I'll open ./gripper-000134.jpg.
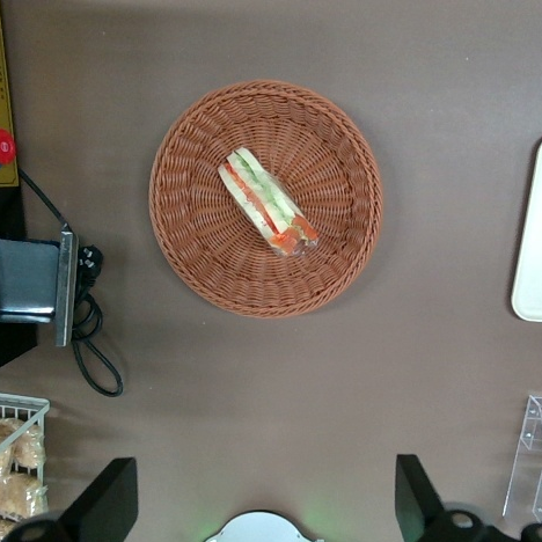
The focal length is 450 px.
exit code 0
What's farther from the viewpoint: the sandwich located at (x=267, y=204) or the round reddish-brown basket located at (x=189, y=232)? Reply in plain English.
The round reddish-brown basket sits farther back.
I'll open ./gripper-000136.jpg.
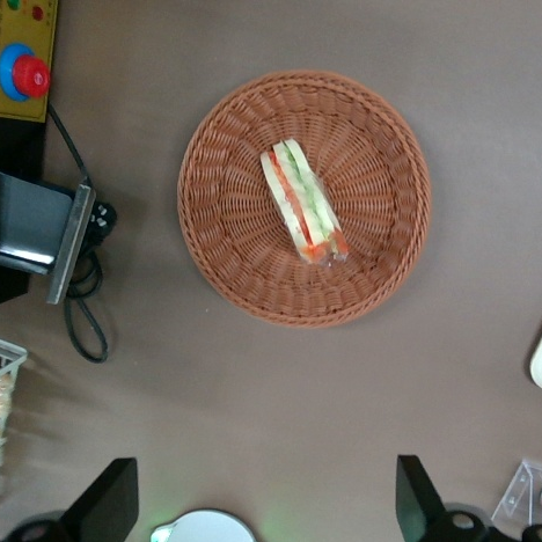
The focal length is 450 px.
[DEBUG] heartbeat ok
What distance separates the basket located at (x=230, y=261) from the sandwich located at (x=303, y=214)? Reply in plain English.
Roughly 145 mm in a straight line.
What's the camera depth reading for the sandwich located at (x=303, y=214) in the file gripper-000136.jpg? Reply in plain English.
469 mm.
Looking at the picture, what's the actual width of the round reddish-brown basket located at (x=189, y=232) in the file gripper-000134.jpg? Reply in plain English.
Maybe 289 mm.
